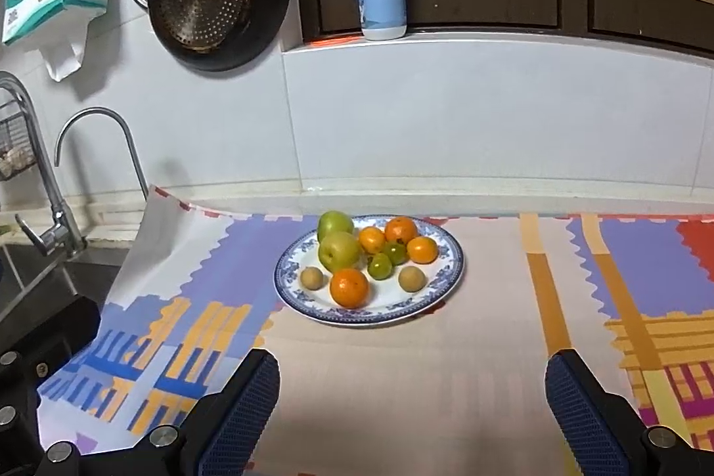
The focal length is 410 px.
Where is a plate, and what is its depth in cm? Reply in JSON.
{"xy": [390, 302], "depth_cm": 41.4}
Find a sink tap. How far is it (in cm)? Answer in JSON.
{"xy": [65, 234], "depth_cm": 55.1}
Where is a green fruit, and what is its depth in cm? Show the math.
Pixel: (339, 252)
Endpoints: (318, 256), (359, 245)
Apparent size = √((359 − 318)² + (256 − 245)²) = 42 px
Physical size ≈ 4.7 cm
Distance from the camera = focal length × physical size / apparent size = 410 × 4.7 / 42 = 45.9 cm
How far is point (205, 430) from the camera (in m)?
0.071
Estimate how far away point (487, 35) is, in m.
0.468
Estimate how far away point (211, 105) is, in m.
0.519
